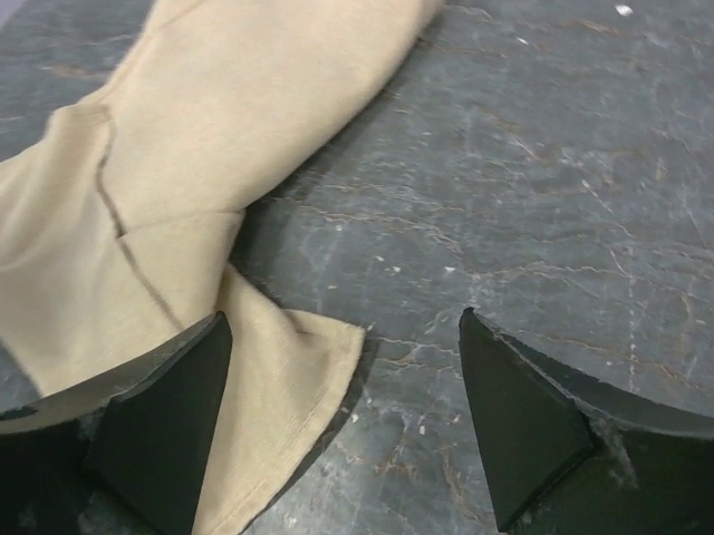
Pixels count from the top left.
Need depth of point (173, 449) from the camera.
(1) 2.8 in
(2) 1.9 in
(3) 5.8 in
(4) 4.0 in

4

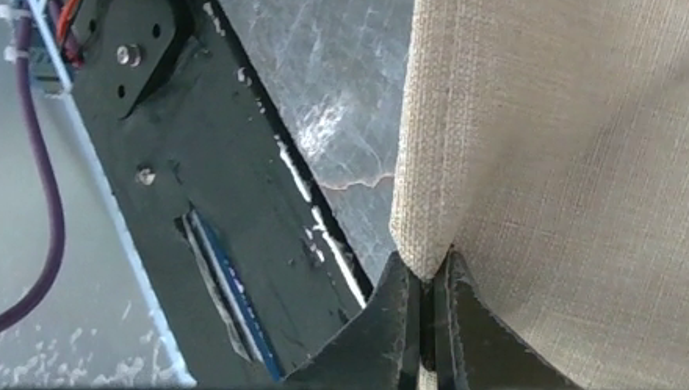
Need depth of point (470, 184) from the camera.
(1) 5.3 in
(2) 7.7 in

1

